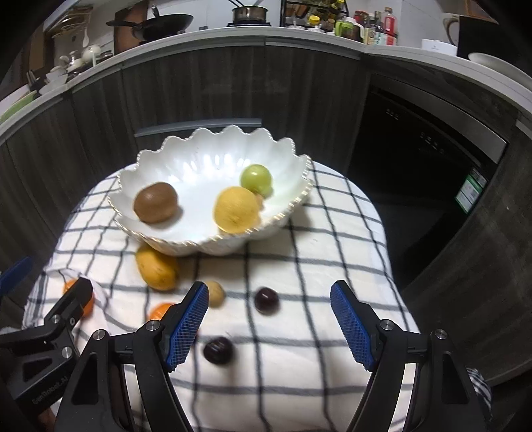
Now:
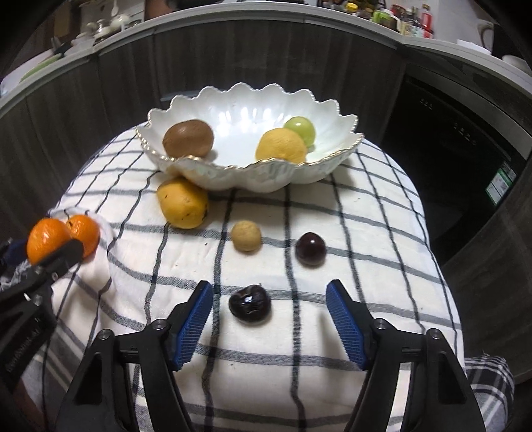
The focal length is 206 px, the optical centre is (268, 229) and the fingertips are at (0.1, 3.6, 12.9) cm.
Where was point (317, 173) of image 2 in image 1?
[266, 233]
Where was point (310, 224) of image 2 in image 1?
[268, 273]
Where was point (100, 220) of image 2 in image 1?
[92, 281]
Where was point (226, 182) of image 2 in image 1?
[189, 252]
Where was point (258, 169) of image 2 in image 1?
[212, 244]
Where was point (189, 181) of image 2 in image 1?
[159, 252]
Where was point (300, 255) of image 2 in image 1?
[257, 306]
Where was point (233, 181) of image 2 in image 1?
[193, 251]
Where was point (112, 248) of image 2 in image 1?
[107, 308]
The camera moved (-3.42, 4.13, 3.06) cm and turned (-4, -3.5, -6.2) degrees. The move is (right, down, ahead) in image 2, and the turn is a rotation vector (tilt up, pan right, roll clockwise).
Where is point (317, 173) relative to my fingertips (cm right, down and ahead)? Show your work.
Same point in image 1: (266, 233)
Lens distortion: small
Without the rotation = (266, 233) rotated by (4, 3.5, 6.2) degrees = (279, 219)
Shift in y = 219 - 173 = 46 px
Pixels from centre = 219 - 229 = -10 px
Depth = (focal length · move down - pixels from centre · move ahead) / shift = (206 · 4.13 - (-10) · 3.06) / 46 = (850.78 - (-30.6)) / 46 = 881.38 / 46 = 19.2 cm
Right of the camera ≈ 4.7 cm
Down from the camera ≈ -5.4 cm
From the fingertips = (right, down, depth) - fingertips = (4.7, -5.4, 19.2) - (0.1, 3.6, 12.9) = (4.6, -9.0, 6.3) cm
Is that point where the fingertips would close? no
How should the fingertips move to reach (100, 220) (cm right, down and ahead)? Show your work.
Same point in image 1: (92, 281)
Lens distortion: too large to triangulate
Estimated depth ≈ 17.1 cm
Right of the camera ≈ -18.6 cm
Down from the camera ≈ -1.0 cm
From the fingertips = (right, down, depth) - fingertips = (-18.6, -1.0, 17.1) - (0.1, 3.6, 12.9) = (-18.7, -4.6, 4.2) cm
Is that point where the fingertips would close? no
